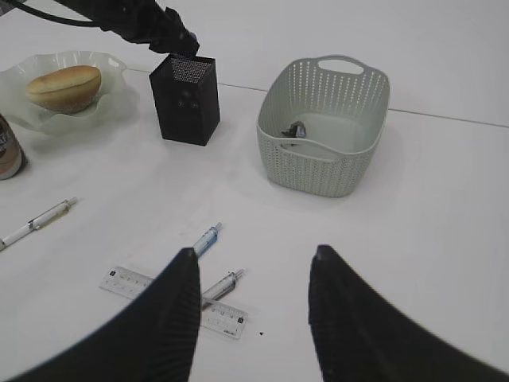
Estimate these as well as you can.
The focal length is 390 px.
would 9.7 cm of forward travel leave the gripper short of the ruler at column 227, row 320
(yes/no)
yes

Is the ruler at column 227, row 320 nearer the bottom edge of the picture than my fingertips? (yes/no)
yes

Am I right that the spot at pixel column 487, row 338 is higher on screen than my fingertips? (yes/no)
no

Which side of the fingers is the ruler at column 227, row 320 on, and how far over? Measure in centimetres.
2.3 cm to the left

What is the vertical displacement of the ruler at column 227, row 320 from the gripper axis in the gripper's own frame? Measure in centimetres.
22.4 cm down

